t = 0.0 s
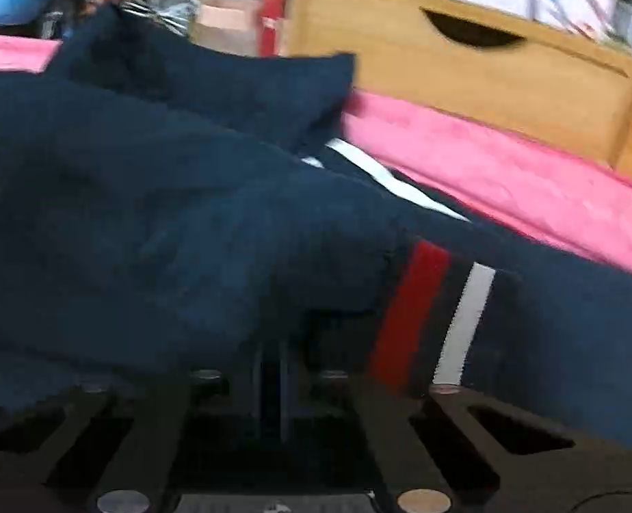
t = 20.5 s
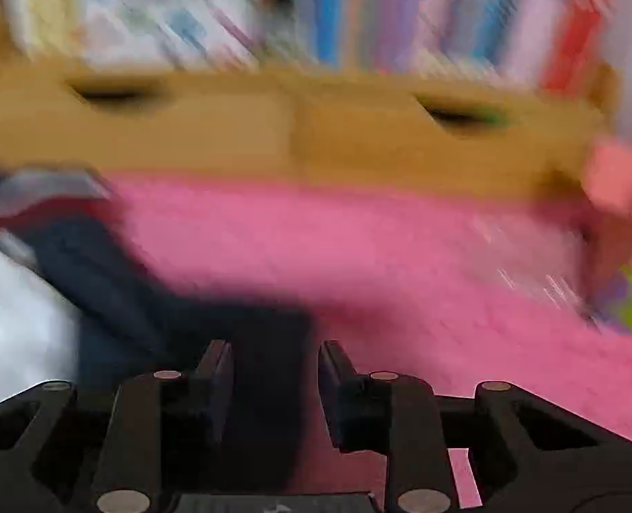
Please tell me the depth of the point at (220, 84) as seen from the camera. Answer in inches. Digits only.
12
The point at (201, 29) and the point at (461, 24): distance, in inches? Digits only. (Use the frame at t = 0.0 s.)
7
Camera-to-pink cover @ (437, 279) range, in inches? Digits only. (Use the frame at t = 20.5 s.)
10
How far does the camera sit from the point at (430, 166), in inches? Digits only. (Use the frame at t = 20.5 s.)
13
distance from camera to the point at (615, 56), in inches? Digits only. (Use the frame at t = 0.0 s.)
11
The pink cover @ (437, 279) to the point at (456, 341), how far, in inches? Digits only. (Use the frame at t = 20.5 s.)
2
